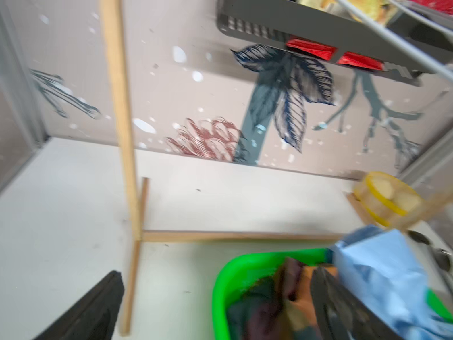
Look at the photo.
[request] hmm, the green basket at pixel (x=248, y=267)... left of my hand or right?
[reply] right
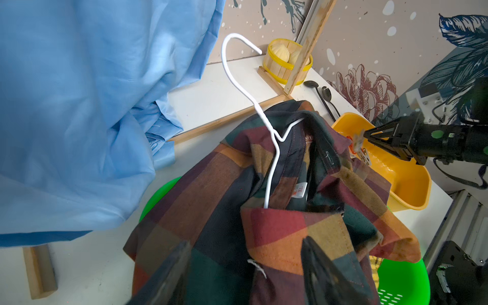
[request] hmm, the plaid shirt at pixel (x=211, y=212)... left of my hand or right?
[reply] left
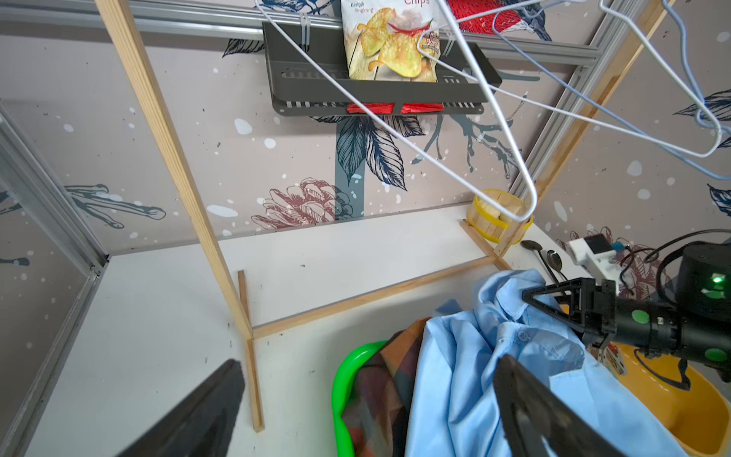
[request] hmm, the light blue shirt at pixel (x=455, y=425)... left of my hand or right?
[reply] right
